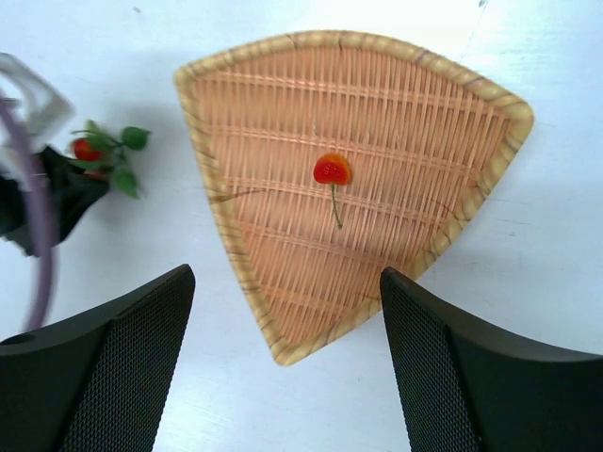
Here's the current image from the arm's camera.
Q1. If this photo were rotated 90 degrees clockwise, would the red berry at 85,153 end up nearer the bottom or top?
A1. Top.

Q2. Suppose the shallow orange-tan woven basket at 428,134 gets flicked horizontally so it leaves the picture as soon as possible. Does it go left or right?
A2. Right.

